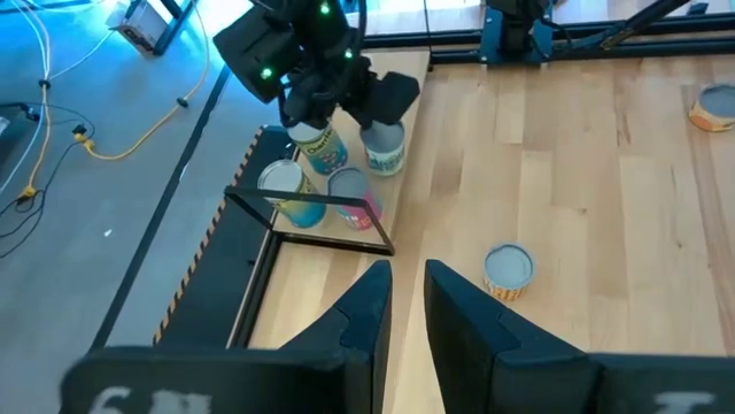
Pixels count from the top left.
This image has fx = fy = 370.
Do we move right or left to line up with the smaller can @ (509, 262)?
right

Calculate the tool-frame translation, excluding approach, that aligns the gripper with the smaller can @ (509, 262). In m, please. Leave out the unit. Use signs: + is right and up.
(0.172, -0.177)

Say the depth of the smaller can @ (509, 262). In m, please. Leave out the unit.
0.492

